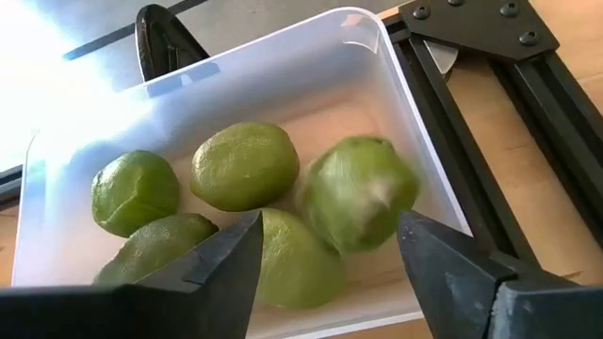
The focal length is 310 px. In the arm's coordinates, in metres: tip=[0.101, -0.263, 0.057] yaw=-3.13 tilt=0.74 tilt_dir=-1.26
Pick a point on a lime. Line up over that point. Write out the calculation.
Lime: pixel (360, 192)
Spot straight below the gripper: (345, 230)
Offset right in the image ≈ 0.007 m
Offset up in the image ≈ 0.014 m
Image right, in the arm's axes = (cos(yaw), sin(yaw)) = (cos(-3.13), sin(-3.13)) = (-1.000, -0.012)
Image up, in the arm's axes = (-sin(yaw), cos(yaw)) = (0.012, -1.000)
Move = offset right × image right + offset up × image up = 0.007 × (-1.000, -0.012) + 0.014 × (0.012, -1.000) = (-0.007, -0.014) m
New position = tip + move = (0.101, -0.263) + (-0.007, -0.014) = (0.094, -0.277) m
Length of the move = √((-0.007)² + (-0.014)²) = 0.016 m
Lined up before moving (within 0.02 m)? 0.016 < 0.02, so yes
